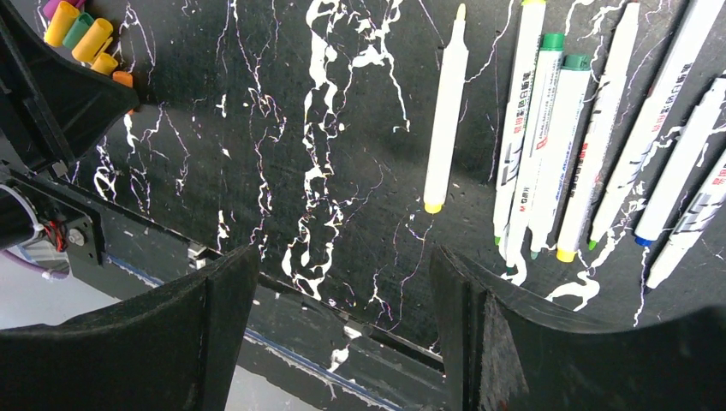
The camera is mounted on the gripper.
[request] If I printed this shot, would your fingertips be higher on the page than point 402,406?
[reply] yes
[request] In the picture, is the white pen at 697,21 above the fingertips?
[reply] yes
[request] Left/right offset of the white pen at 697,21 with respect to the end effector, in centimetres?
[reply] 14.7 to the right
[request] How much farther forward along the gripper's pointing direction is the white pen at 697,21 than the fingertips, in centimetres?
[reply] 7.1
